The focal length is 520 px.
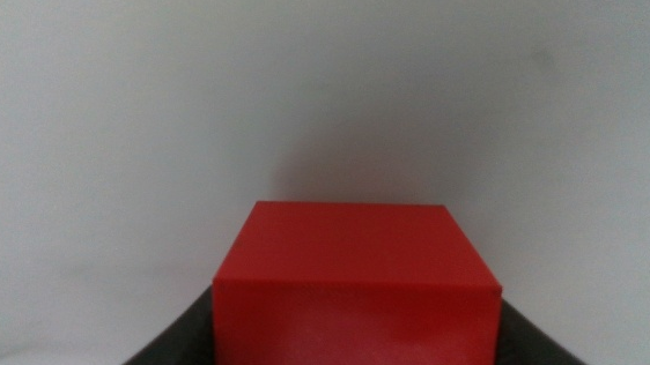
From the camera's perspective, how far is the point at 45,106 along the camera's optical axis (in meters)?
0.14

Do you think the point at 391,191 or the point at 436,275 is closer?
the point at 436,275

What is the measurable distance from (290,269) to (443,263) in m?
0.03

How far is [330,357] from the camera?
93mm

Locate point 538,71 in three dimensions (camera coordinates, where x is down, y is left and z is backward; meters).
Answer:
(-0.030, -0.057, -0.141)

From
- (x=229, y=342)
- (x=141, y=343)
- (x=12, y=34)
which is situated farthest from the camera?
(x=141, y=343)

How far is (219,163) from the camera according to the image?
0.501 ft

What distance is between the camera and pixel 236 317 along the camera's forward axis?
0.09 meters

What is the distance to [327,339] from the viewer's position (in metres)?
0.09

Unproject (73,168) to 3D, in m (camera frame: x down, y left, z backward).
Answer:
(-0.004, 0.071, -0.148)

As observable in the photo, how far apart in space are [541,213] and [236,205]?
0.294 ft

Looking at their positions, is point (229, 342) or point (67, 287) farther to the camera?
point (67, 287)

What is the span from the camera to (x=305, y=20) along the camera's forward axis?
14.2 centimetres

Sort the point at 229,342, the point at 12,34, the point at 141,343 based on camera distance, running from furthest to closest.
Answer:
1. the point at 141,343
2. the point at 12,34
3. the point at 229,342

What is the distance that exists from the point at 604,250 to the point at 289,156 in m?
0.10

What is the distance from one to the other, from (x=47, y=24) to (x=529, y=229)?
0.15 meters

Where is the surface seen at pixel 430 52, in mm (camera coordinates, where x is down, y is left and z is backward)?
(-36, -29, -144)

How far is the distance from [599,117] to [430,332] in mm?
89

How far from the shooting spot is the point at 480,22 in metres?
0.14

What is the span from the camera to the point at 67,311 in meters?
0.16

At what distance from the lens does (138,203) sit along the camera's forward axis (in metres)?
0.15

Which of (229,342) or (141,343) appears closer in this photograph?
(229,342)

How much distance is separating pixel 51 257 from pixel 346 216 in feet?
0.29
